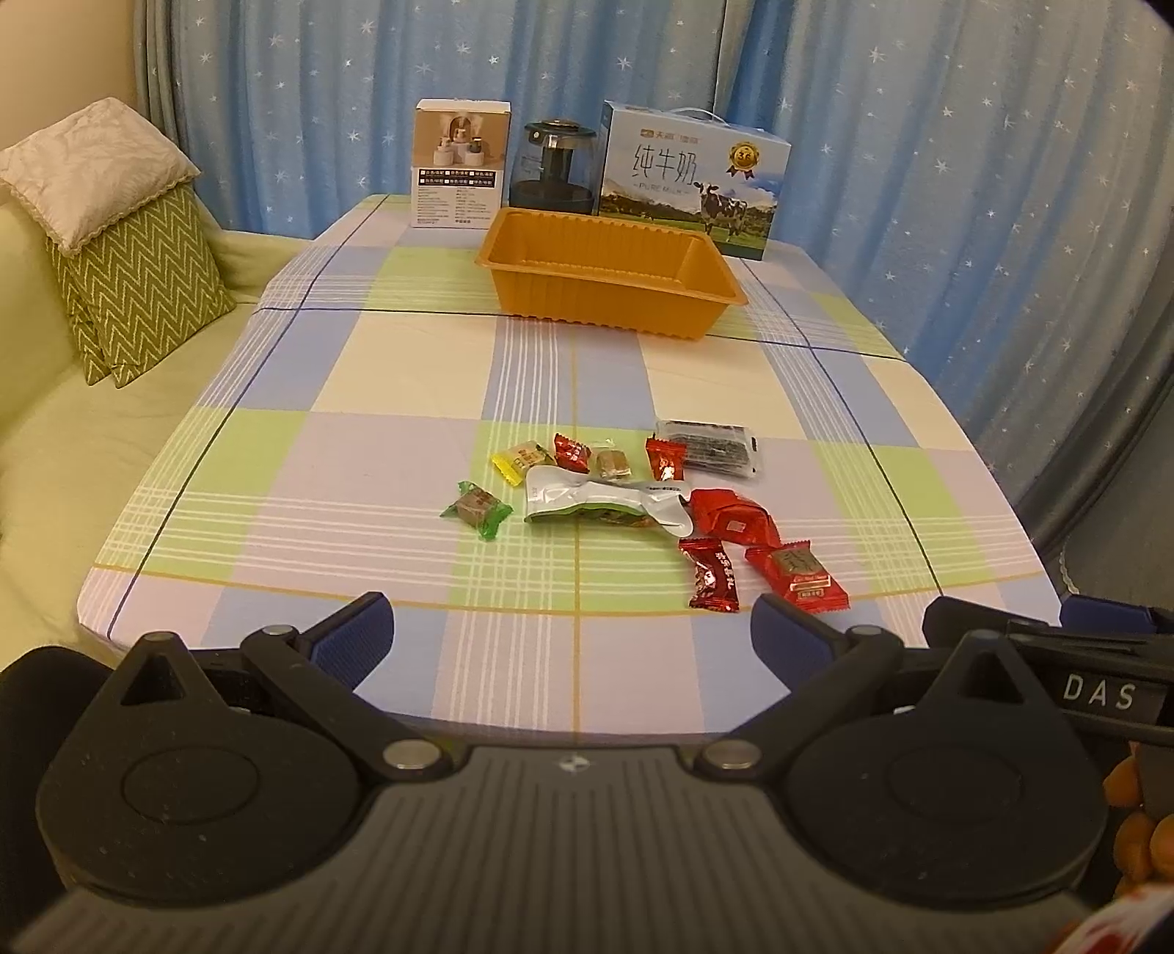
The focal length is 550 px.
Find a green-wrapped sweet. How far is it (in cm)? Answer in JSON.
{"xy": [475, 508], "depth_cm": 34.8}
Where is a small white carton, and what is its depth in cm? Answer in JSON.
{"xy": [459, 166], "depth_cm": 67.4}
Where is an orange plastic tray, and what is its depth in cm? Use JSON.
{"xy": [588, 301], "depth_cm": 52.8}
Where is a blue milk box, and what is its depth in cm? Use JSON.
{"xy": [690, 180], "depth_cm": 70.6}
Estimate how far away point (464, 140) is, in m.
0.648
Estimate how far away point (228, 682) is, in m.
0.079
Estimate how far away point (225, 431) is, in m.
0.386
